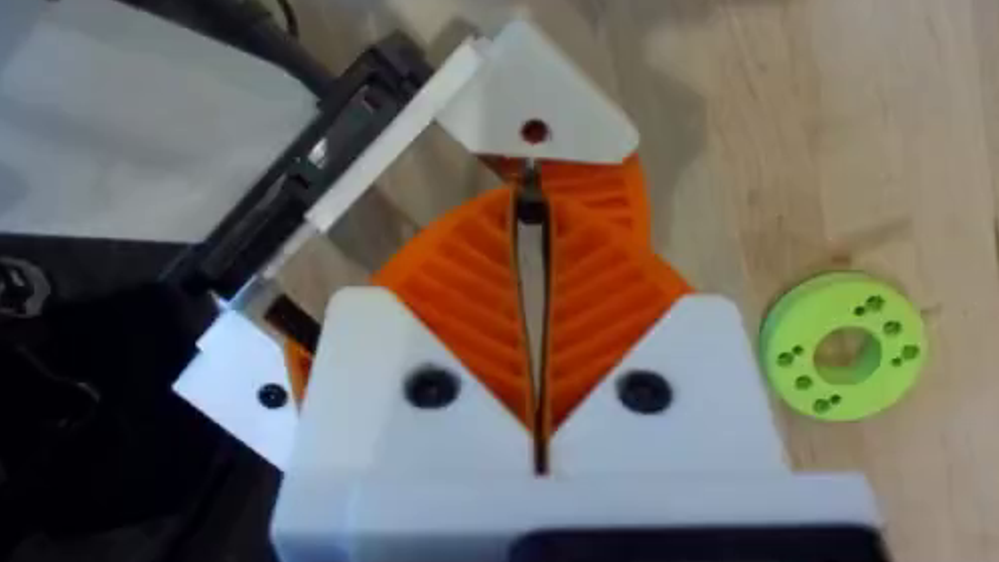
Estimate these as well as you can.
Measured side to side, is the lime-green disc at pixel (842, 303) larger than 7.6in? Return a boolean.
False
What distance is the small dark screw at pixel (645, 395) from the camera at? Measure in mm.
Depth: 118mm.
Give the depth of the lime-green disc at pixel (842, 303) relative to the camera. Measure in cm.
About 41.9cm.
